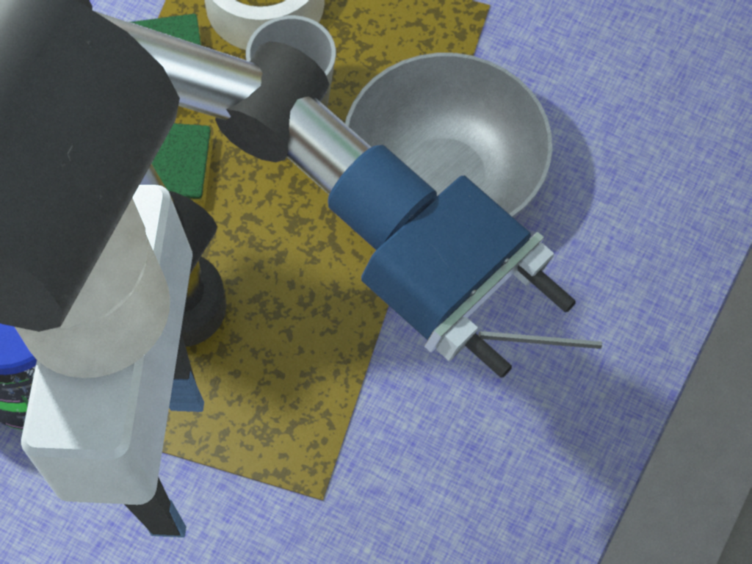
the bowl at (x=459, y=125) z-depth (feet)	4
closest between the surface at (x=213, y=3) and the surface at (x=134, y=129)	surface at (x=134, y=129)
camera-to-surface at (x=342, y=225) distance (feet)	4
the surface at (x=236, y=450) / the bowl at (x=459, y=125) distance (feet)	1
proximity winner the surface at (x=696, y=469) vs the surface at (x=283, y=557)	surface at (x=283, y=557)
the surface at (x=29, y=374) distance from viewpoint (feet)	4
